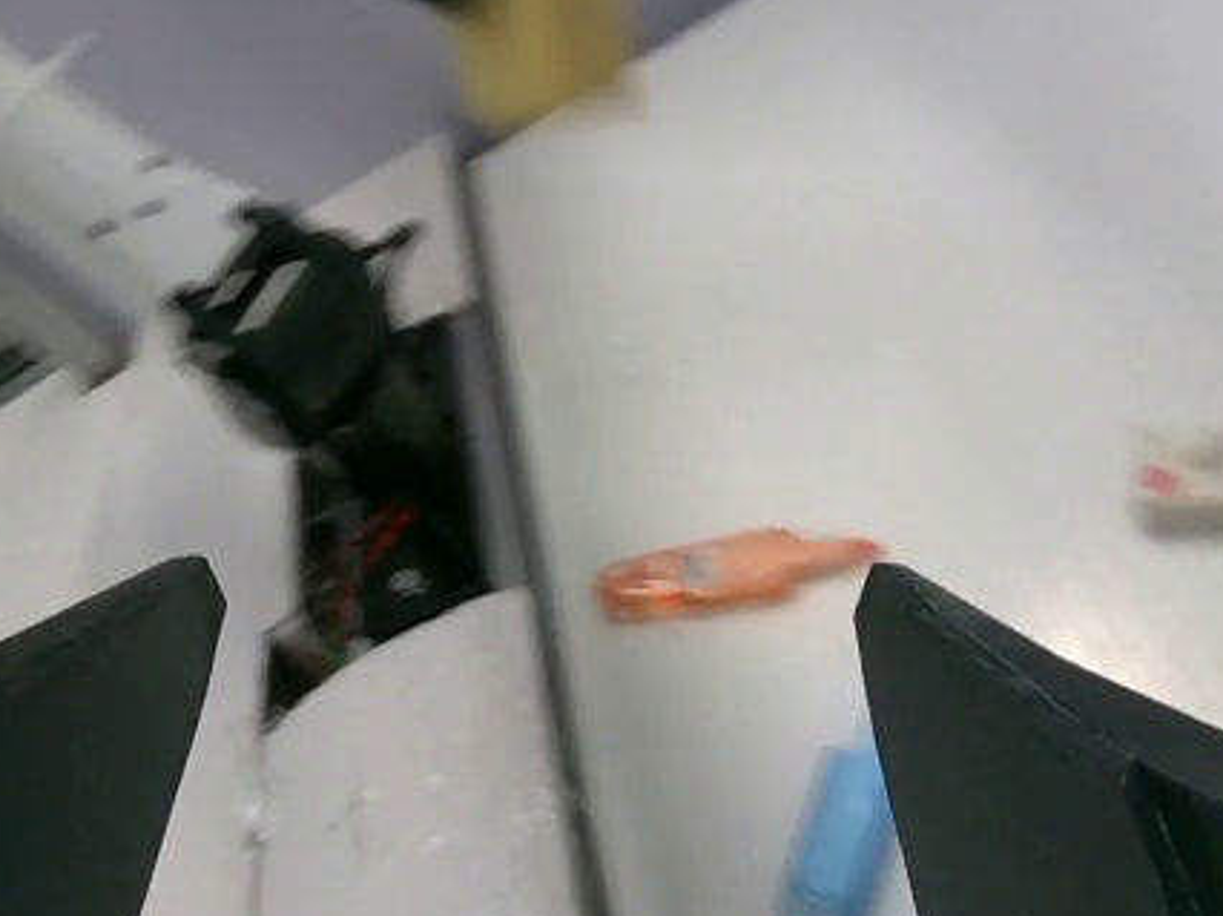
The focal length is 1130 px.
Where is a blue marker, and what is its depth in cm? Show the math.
Position in the image: (833, 874)
Opposite edges: (791, 874), (871, 897)
Apparent size = sqrt((871 - 791)**2 + (897 - 874)**2) = 83 px
Physical size ~ 2.5 cm
Distance = focal length * physical size / apparent size = 1130 * 2.5 / 83 = 34.0 cm
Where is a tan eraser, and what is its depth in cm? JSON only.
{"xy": [541, 27], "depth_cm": 13.0}
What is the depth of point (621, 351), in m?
0.551
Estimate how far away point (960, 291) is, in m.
0.467
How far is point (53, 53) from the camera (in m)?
0.689
